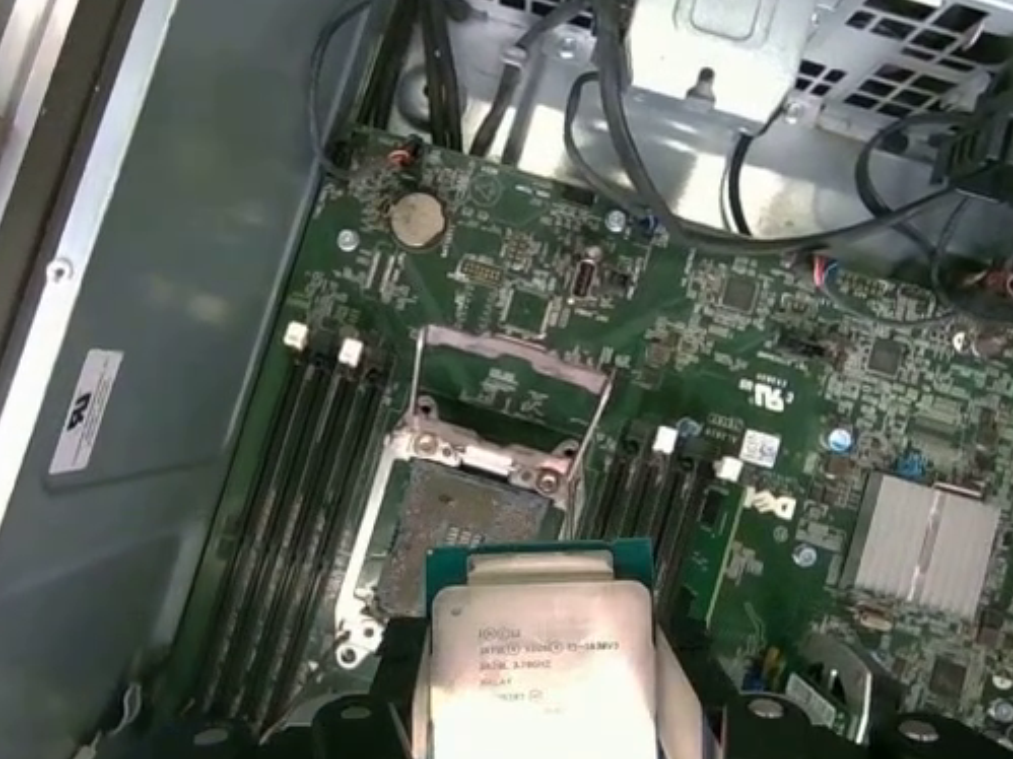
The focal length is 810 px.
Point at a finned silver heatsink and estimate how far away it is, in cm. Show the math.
Position in the image: (924, 540)
Edge pixels: (858, 527), (988, 565)
Size in pixels = sqrt((988 - 858)^2 + (565 - 527)^2) = 135 px
Actual size: about 4.7 cm
Distance from the camera = focal length * actual size / size in pixels = 810 * 4.7 / 135 = 28.2 cm
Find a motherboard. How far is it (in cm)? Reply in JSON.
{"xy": [890, 475], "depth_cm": 28.9}
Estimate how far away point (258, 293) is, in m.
0.282
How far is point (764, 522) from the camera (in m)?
0.293
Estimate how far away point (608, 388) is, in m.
0.297
